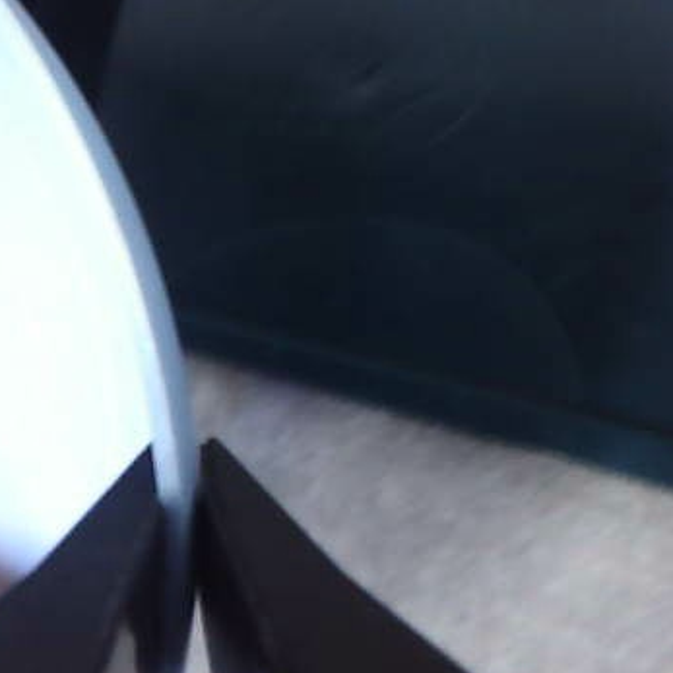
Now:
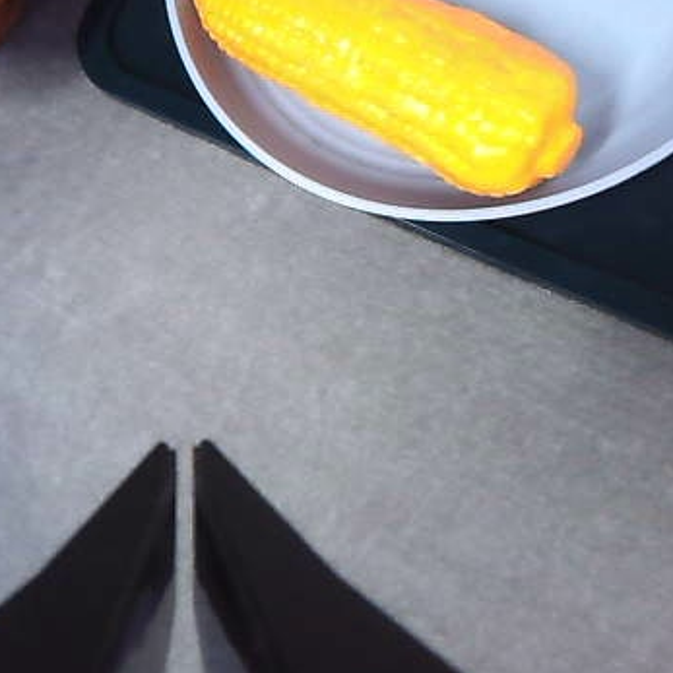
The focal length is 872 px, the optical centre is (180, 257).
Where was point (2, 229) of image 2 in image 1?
out of view
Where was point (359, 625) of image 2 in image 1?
on the gripper
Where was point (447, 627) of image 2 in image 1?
out of view
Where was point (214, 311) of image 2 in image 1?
hidden
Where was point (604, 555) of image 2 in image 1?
out of view
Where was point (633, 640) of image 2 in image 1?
out of view
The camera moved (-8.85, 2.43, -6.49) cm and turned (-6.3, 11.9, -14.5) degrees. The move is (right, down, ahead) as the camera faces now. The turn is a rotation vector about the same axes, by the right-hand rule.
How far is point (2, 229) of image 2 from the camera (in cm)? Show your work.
In image 1: out of view, so can't triangulate
Estimated depth ≈ 34.3 cm
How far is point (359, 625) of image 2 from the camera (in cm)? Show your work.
In image 1: it moves with the camera, so can't triangulate
Estimated depth ≈ 7.5 cm
